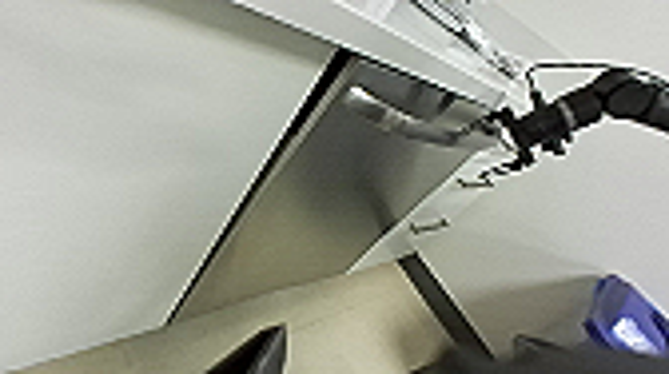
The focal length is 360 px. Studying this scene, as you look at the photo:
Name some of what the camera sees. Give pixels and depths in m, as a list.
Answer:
- steel bar handle (404, 125): 0.531 m

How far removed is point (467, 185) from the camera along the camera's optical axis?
3.737ft

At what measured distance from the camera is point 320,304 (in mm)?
1282

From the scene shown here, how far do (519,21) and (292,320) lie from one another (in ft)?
4.124

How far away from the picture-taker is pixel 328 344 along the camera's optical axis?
1.185 m

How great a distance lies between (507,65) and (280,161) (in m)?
0.965

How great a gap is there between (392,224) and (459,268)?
508 mm

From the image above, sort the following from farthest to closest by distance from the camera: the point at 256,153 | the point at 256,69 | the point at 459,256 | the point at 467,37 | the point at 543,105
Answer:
the point at 459,256 > the point at 467,37 > the point at 543,105 > the point at 256,153 > the point at 256,69

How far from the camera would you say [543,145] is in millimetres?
685

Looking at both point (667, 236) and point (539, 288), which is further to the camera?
point (539, 288)

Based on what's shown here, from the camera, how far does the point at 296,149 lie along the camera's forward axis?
20.74 inches

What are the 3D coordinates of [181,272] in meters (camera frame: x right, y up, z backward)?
(-0.297, -0.166, -0.701)

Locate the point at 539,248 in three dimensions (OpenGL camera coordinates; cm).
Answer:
(69.3, -20.8, -122.0)

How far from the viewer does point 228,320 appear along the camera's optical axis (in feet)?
3.421

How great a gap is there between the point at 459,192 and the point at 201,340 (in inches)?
34.32

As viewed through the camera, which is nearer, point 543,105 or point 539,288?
point 543,105

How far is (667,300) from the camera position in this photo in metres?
1.007

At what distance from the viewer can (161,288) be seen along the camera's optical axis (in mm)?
714
